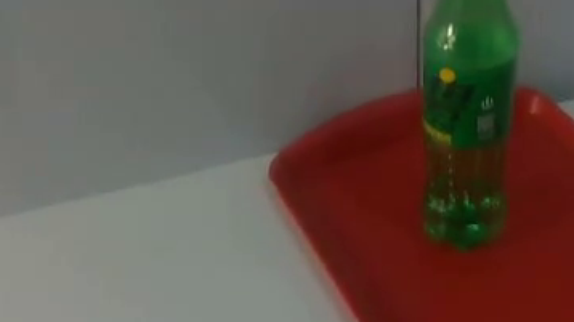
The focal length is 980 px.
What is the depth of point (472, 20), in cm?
61.9
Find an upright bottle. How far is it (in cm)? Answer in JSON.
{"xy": [470, 80], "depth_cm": 63.1}
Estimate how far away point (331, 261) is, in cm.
71.7
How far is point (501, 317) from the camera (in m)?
0.674
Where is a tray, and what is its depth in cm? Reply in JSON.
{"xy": [568, 321], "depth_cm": 66.6}
